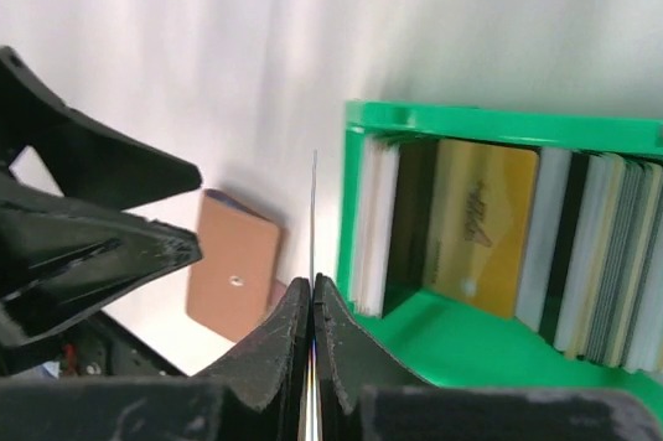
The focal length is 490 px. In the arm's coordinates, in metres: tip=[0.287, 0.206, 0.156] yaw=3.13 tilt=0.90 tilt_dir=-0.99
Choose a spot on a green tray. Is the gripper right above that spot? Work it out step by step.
Green tray: pixel (454, 343)
Spot straight below the gripper: (459, 226)
Offset right in the picture ≈ 0.013 m
Offset up in the picture ≈ -0.050 m
Picture right, in the arm's axes = (cos(yaw), sin(yaw)) = (cos(3.13), sin(3.13)) = (-1.000, 0.012)
Picture up, in the arm's axes = (-sin(yaw), cos(yaw)) = (-0.012, -1.000)
Move = offset right · picture right + offset up · picture up = 0.013 · (-1.000, 0.012) + (-0.050) · (-0.012, -1.000) = (-0.012, 0.050) m
New position = tip + move = (0.287, 0.206) + (-0.012, 0.050) = (0.275, 0.256) m
Length of the move = √((-0.012)² + 0.050²) = 0.051 m
Lined up (within 0.02 m)? 0.051 ≥ 0.02, so no
